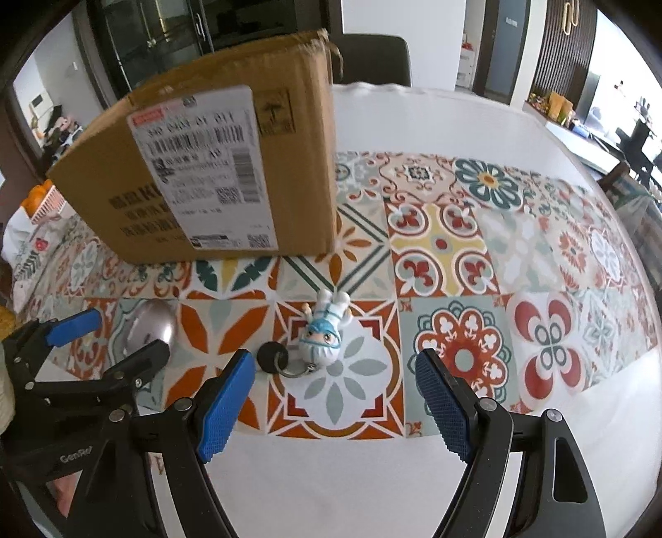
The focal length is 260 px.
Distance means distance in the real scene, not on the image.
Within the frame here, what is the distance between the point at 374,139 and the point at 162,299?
0.312m

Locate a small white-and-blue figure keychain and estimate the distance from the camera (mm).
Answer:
[325, 331], 152 mm

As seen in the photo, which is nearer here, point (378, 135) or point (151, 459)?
point (151, 459)

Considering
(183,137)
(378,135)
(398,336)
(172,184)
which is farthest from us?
(378,135)

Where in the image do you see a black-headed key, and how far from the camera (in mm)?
[271, 356], 165 mm

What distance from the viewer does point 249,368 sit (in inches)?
4.31

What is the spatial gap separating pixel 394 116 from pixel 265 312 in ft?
1.167

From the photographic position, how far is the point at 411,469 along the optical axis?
0.421 feet

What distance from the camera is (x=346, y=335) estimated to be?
0.579 feet

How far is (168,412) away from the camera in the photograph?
65 millimetres

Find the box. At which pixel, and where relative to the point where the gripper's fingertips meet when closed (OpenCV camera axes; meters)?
(207,166), offset (-0.072, -0.103, -0.010)

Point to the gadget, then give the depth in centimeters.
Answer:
[153,327], 15.5 centimeters

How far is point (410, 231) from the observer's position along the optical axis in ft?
0.709

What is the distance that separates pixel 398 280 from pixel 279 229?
97mm

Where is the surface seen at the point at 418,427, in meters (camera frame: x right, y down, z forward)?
(0.055, 0.093, 0.142)

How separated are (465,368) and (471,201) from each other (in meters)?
0.174

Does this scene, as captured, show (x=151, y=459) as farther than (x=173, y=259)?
No

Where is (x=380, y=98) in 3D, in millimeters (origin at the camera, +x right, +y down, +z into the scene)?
(84, -343, 374)

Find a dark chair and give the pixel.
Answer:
(372, 58)

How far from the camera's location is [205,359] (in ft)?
0.564

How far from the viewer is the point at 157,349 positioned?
0.126 meters

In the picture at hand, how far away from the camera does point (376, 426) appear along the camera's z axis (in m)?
0.145
